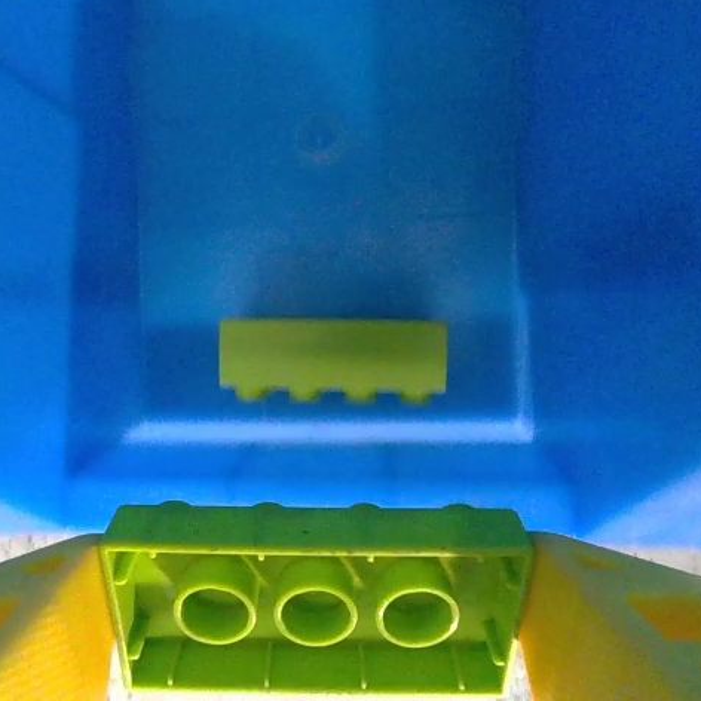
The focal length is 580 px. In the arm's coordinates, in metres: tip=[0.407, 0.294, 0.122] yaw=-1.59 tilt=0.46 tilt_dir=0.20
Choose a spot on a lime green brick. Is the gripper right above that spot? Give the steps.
Lime green brick: pixel (262, 597)
Spot straight below the gripper: (316, 566)
Offset right in the picture ≈ -0.008 m
Offset up in the picture ≈ -0.005 m
Picture right, in the arm's axes = (cos(yaw), sin(yaw)) = (cos(-1.59), sin(-1.59)) = (-0.019, -1.000)
Picture up, in the arm's axes = (-sin(yaw), cos(yaw)) = (1.000, -0.019)
Move = offset right × picture right + offset up × picture up = -0.008 × (-0.019, -1.000) + (-0.005) × (1.000, -0.019) = (-0.005, 0.008) m
Target = tip + move = (0.407, 0.294) + (-0.005, 0.008) = (0.402, 0.302) m
Distance to move = √((-0.005)² + 0.008²) = 0.009 m
Lined up (within 0.02 m)? 0.009 < 0.02, so yes
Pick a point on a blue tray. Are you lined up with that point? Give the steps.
Blue tray: pixel (83, 174)
Spot straight below the gripper: (316, 566)
Offset right in the picture ≈ -0.072 m
Offset up in the picture ≈ 0.084 m
Picture right, in the arm's axes = (cos(yaw), sin(yaw)) = (cos(-1.59), sin(-1.59)) = (-0.019, -1.000)
Picture up, in the arm's axes = (-sin(yaw), cos(yaw)) = (1.000, -0.019)
Move = offset right × picture right + offset up × picture up = -0.072 × (-0.019, -1.000) + 0.084 × (1.000, -0.019) = (0.085, 0.070) m
Target = tip + move = (0.407, 0.294) + (0.085, 0.070) = (0.492, 0.364) m
Distance to move = √(0.085² + 0.070²) = 0.110 m
Lined up (within 0.02 m)? 0.110 ≥ 0.02, so no
